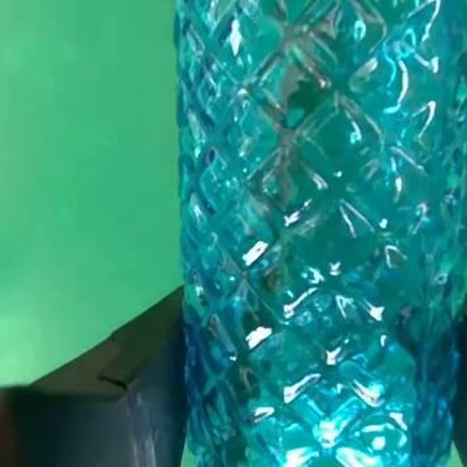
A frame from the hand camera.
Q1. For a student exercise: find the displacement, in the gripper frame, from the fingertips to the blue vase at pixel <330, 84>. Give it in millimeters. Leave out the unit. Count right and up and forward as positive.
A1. 0, 54, -28

